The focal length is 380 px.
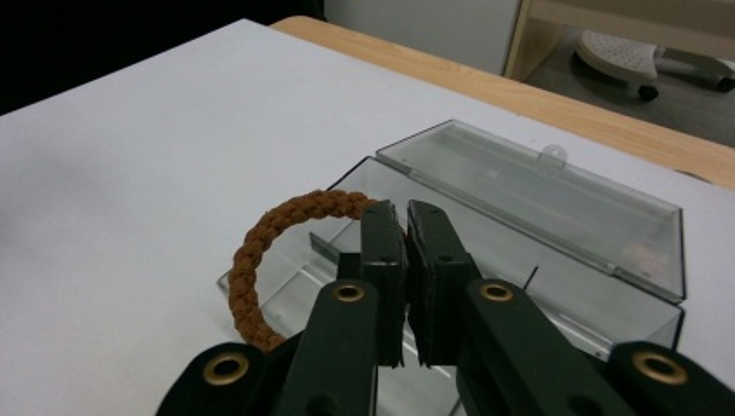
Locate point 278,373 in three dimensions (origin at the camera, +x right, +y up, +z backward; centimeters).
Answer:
(-1.5, -2.7, -6.2)

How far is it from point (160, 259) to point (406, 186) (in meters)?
0.169

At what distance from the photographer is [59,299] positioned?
23.0 cm

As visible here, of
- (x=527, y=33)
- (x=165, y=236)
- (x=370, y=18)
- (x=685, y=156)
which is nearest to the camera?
(x=165, y=236)

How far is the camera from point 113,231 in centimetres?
26.6

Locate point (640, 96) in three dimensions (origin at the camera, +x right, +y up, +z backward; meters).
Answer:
(1.153, 0.470, -1.574)

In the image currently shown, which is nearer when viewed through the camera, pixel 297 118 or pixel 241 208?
pixel 241 208

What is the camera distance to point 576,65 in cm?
177.2

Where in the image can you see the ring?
(260, 252)

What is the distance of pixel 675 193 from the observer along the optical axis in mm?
278

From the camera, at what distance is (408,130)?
1.112 feet

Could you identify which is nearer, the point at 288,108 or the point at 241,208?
the point at 241,208

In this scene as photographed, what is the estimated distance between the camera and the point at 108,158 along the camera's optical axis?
32.4 cm

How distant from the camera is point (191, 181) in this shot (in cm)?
30.1

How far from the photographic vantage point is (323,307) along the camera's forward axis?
66 millimetres

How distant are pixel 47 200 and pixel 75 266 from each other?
8.4 centimetres

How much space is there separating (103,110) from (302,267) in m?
0.298

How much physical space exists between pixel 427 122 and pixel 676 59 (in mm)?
1952
